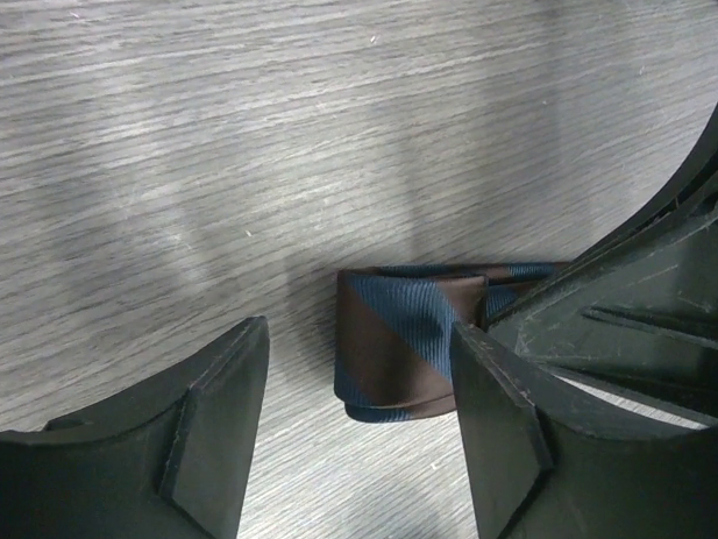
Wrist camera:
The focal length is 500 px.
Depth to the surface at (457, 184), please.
About 0.197 metres

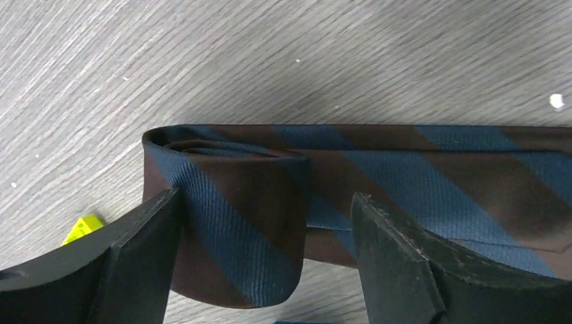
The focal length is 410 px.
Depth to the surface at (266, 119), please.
About 0.185 metres

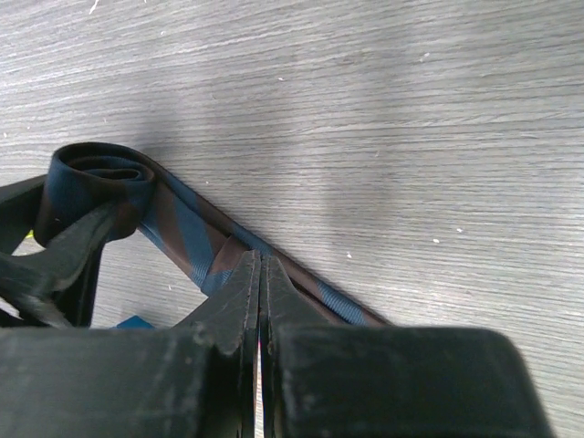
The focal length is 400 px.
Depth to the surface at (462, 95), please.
About 0.181 metres

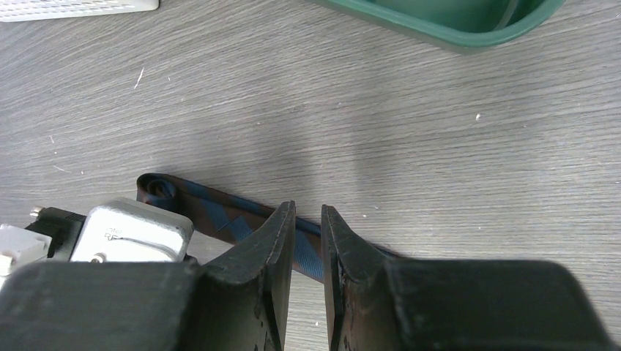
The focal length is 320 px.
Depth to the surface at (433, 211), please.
About 0.221 metres

